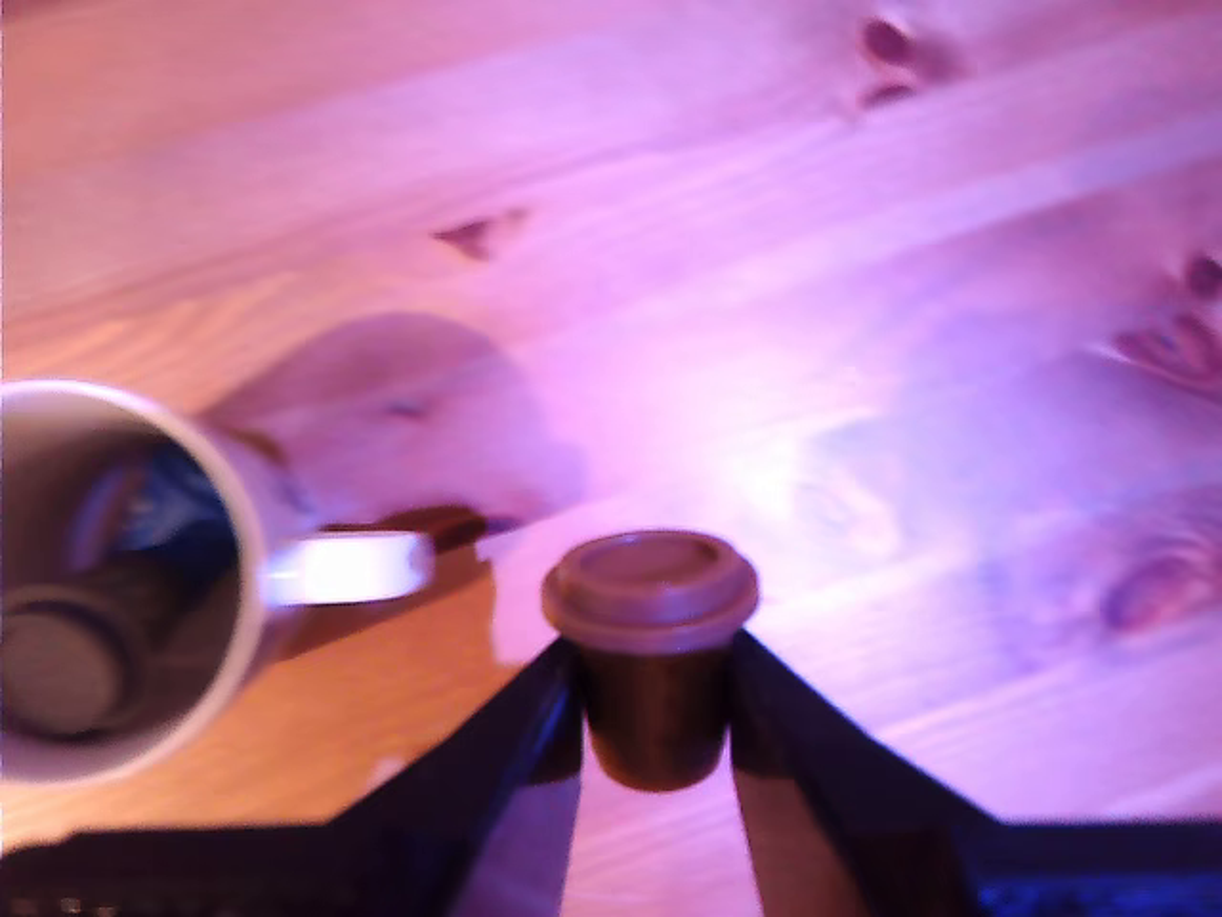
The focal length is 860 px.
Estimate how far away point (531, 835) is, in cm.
9.1
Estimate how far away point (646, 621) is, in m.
0.111
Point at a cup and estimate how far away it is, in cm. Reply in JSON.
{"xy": [652, 606], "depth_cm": 11.1}
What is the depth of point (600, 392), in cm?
26.4
